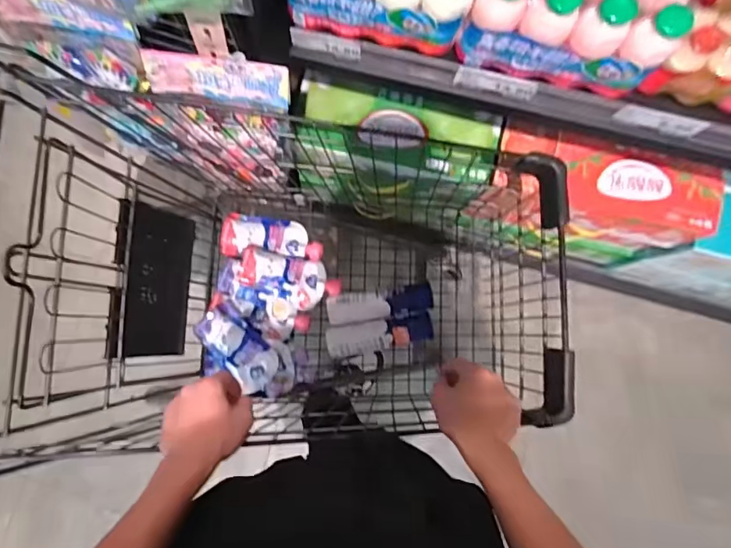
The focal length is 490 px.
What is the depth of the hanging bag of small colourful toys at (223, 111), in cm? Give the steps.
Endpoints: (137, 107), (288, 107)
Physical size ≈ 22.3 cm
Size in pixels = 288 - 137 = 151 px
Depth = focal length · physical size / size in pixels = 490 · 22.3 / 151 = 72.4 cm
